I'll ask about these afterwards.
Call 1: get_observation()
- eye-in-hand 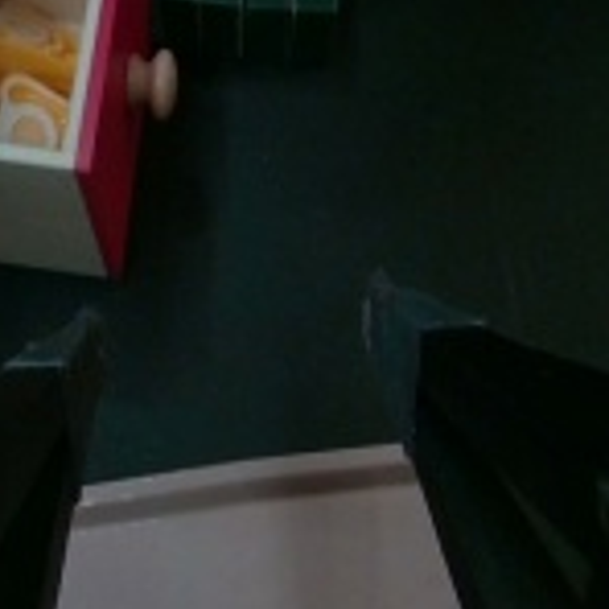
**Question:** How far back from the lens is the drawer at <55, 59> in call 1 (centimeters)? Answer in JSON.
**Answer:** {"result_cm": 27.7}

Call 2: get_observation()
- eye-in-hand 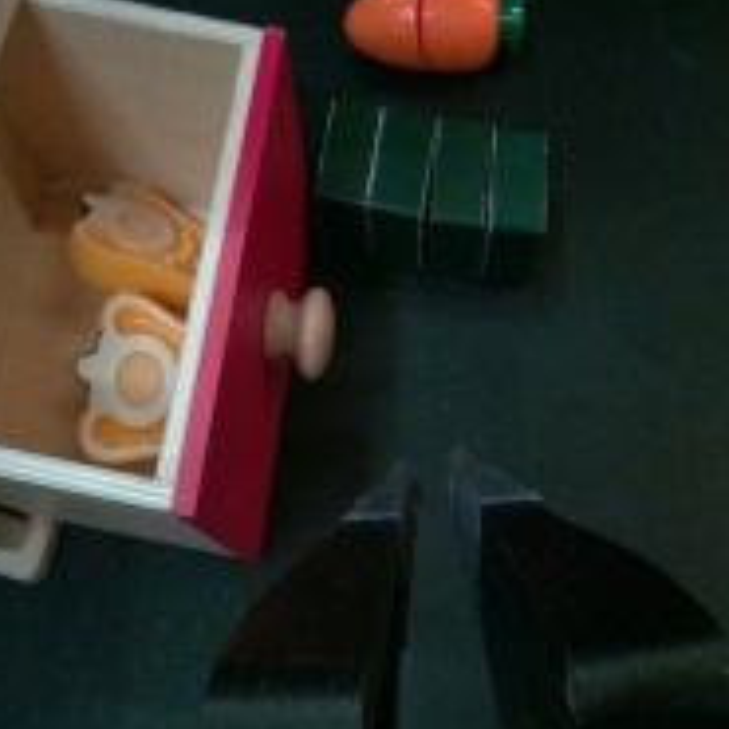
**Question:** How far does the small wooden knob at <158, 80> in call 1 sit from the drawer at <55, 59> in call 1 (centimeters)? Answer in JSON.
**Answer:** {"result_cm": 5.6}

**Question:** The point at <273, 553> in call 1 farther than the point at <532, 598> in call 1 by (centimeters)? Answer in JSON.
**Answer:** {"result_cm": 16.5}

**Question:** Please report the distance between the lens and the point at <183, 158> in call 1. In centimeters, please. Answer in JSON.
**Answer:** {"result_cm": 31.7}

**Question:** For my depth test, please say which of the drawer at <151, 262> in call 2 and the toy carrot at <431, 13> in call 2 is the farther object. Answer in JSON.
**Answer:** {"result": "toy carrot"}

